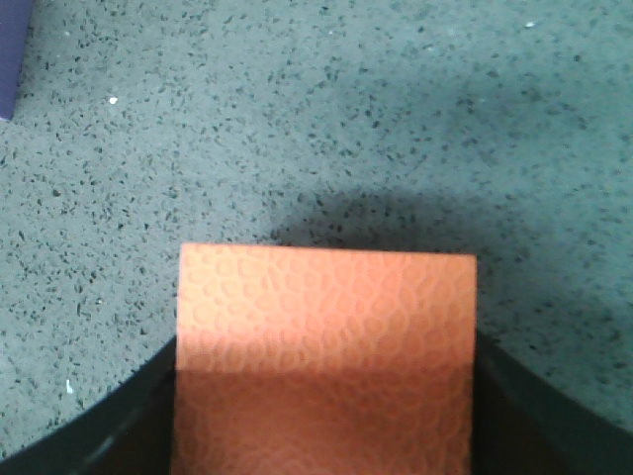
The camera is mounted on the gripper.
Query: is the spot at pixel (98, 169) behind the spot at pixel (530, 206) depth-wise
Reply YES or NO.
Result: YES.
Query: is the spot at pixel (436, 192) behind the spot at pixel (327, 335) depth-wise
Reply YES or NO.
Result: YES.
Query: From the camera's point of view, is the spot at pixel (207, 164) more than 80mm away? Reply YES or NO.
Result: YES.
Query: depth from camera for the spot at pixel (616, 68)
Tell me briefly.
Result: 170mm, roughly.
